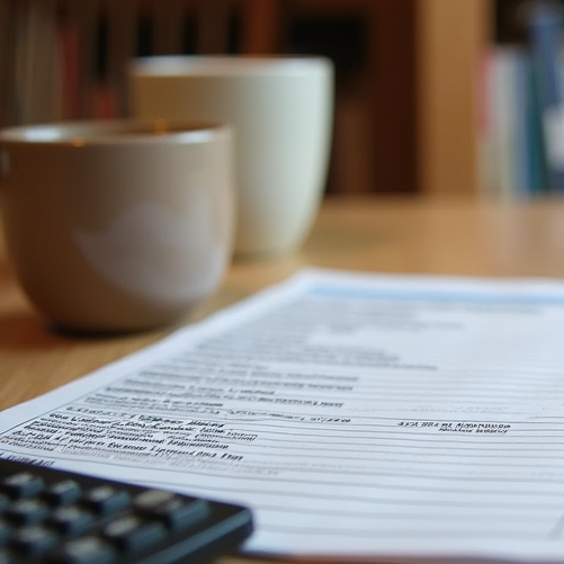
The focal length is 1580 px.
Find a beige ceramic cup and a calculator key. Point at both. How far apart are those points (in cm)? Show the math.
Beige ceramic cup: at (117, 218), depth ≈ 47.7 cm
Calculator key: at (171, 508), depth ≈ 35.8 cm
Difference across the image ≈ 7.8 cm
Depth difference = 47.7 - 35.8 = 11.9 cm
Total distance = √(difference across the image² + depth difference²) = √(7.8² + 11.9²) = 14.2 cm
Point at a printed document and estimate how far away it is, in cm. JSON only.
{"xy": [488, 428], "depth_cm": 40.7}
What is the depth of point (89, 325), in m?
0.484
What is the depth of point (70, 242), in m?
0.477
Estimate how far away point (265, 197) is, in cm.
58.4
